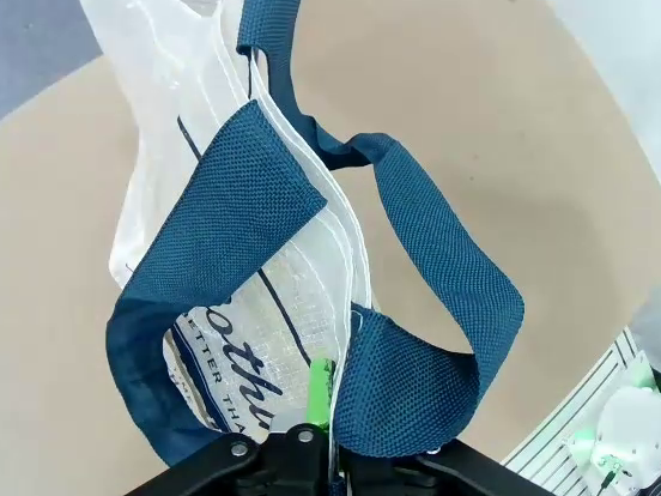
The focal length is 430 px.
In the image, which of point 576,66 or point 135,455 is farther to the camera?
point 576,66

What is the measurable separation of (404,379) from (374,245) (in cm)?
31.1

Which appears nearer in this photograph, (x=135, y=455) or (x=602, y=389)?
(x=135, y=455)

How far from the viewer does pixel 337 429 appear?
10.3cm

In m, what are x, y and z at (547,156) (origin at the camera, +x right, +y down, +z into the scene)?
(0.265, -0.113, 0.477)

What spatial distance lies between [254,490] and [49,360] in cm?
34.3

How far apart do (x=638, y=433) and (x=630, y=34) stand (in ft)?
2.003

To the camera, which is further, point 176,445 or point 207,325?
point 176,445

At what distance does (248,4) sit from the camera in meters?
0.109

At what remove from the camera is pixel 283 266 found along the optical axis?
5.67 inches

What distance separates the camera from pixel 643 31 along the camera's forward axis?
0.447 metres

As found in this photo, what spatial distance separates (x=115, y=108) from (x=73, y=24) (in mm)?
1342

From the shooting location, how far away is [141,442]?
0.341 meters

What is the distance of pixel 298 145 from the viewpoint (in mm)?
112

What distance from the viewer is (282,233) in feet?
0.414

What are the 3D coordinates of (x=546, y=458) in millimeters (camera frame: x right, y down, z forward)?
(340, 333, 570)

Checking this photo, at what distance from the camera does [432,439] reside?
0.098 metres

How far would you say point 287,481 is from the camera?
8.7 centimetres

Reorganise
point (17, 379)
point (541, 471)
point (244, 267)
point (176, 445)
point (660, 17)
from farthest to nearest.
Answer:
point (541, 471)
point (660, 17)
point (17, 379)
point (176, 445)
point (244, 267)

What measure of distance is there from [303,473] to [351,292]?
0.172ft

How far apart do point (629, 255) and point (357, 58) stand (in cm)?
43.2

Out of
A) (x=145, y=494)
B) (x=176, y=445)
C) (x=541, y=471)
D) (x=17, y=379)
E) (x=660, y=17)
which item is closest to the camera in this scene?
(x=145, y=494)

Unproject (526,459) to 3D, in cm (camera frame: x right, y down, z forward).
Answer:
(29.8, 32.3, 56.1)
